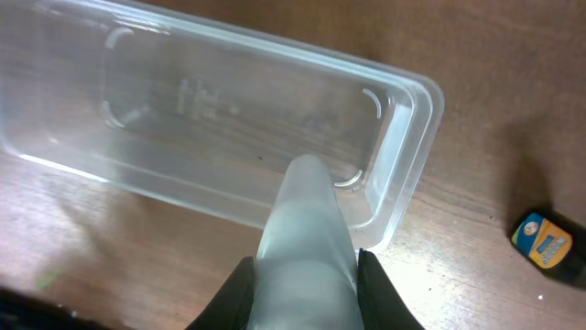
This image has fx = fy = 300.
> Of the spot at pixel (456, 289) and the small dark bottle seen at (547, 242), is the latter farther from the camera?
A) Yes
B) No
B) No
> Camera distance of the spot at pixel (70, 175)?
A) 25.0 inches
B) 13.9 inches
B) 13.9 inches
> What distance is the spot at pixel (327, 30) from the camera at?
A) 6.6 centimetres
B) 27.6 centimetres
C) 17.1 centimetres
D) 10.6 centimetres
B) 27.6 centimetres
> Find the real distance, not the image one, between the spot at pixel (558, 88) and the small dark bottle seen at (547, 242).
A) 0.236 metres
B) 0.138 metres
B) 0.138 metres
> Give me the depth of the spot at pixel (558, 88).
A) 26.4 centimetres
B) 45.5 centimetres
A) 26.4 centimetres
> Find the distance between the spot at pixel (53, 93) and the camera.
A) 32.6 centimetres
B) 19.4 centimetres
A) 32.6 centimetres
